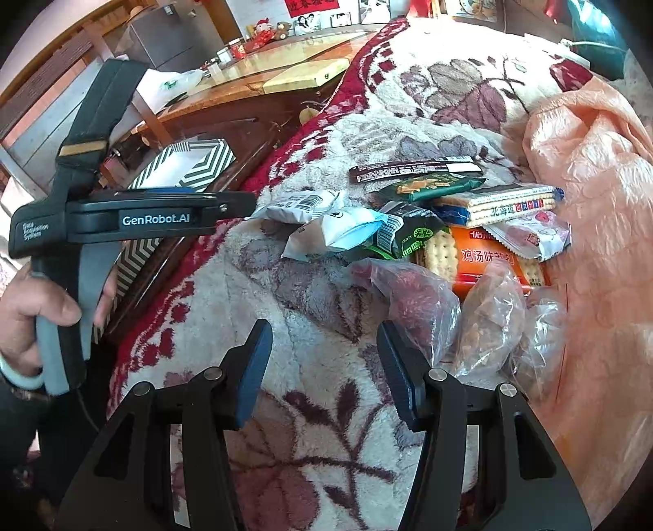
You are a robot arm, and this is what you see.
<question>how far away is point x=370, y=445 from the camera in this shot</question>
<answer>About 13.0 centimeters.</answer>
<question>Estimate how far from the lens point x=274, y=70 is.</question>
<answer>About 56.0 centimeters.</answer>
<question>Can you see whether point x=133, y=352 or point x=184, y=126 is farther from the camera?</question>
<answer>Point x=184, y=126.</answer>
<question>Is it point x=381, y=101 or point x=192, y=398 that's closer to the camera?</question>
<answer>Point x=192, y=398.</answer>
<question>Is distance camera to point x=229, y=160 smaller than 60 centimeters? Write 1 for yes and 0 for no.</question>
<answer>1</answer>
